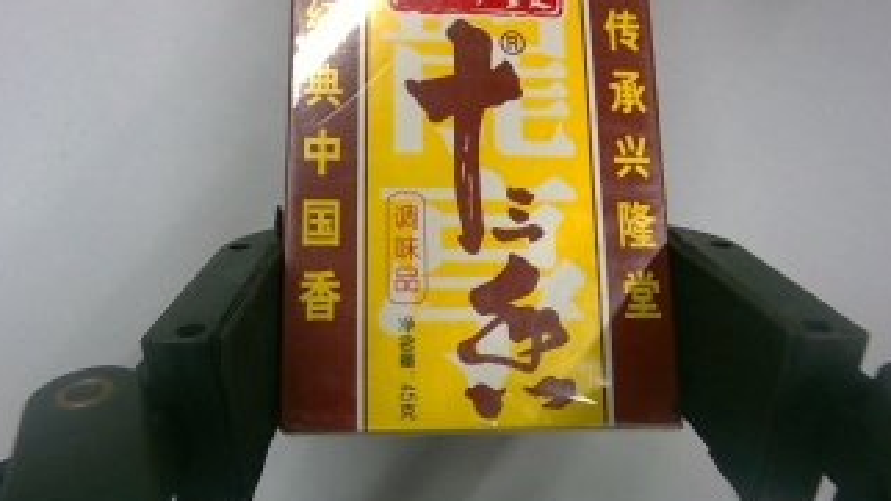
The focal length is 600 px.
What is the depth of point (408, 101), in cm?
8.6
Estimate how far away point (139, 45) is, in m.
0.144
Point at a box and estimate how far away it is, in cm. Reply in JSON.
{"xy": [477, 278], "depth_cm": 8.3}
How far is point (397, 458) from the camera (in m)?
0.129
